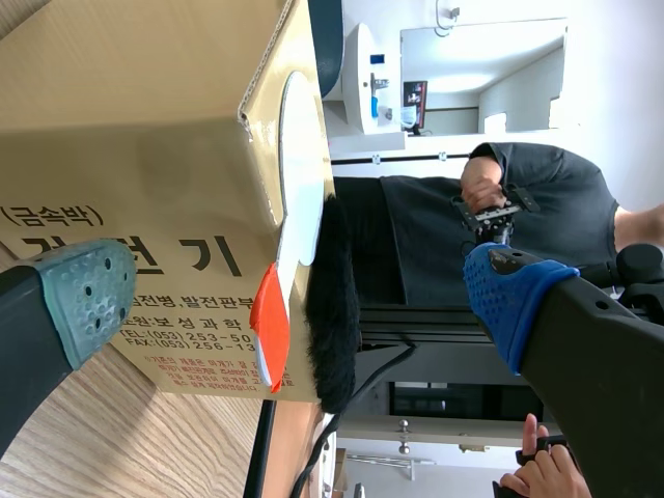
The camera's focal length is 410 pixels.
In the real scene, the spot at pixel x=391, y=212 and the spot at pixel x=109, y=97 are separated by 90.9 centimetres, point to point.
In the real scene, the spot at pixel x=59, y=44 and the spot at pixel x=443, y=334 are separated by 80.2 centimetres, point to point.
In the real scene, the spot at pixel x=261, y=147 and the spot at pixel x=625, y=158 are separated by 272.6 centimetres, point to point.
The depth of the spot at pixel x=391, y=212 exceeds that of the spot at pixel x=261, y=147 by 88.8 centimetres.
